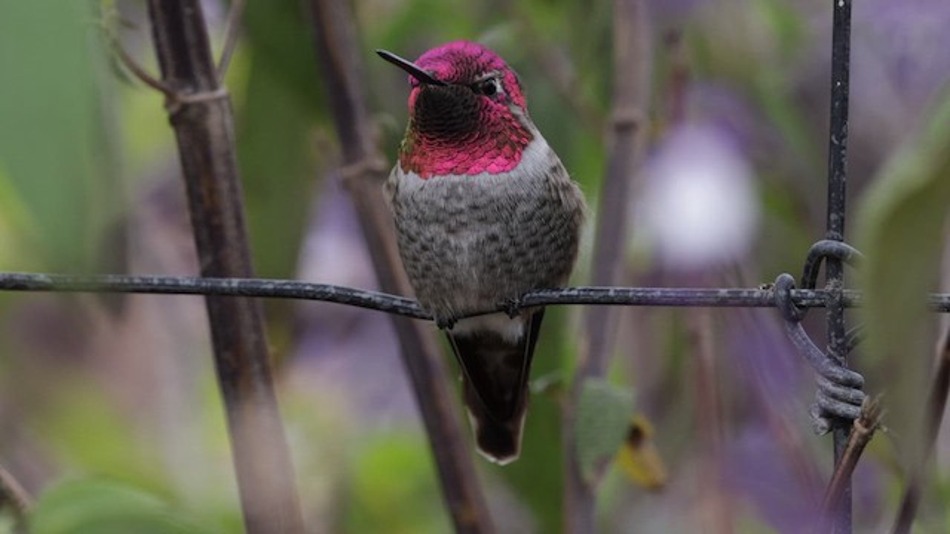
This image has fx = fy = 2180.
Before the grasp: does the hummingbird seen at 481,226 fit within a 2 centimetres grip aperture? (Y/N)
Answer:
N.
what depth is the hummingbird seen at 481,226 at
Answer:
Approximately 46.7 centimetres.
